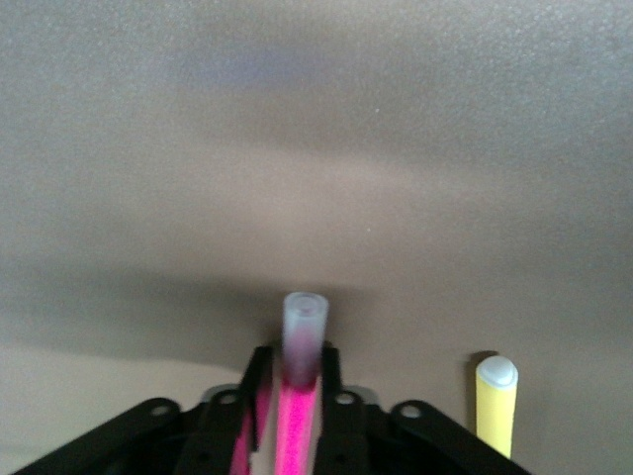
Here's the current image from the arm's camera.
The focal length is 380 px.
Report the depth value at point x=115, y=350.
=> It's roughly 0.159 m from the lens.
Report the depth value at point x=305, y=288.
=> It's roughly 0.142 m from the lens.
Report the depth value at point x=573, y=427.
=> It's roughly 0.181 m from the lens.
Report the depth value at point x=28, y=310.
=> It's roughly 0.149 m from the lens.
Report the depth value at point x=524, y=262.
=> It's roughly 0.135 m from the lens.
Report the depth value at point x=56, y=55.
=> It's roughly 0.103 m from the lens.
Point x=21, y=354 is how far from the camera?
=> Point x=21, y=354 sits about 0.161 m away.
Between point x=56, y=55 and point x=115, y=350, how far is it?
=> Roughly 0.112 m.
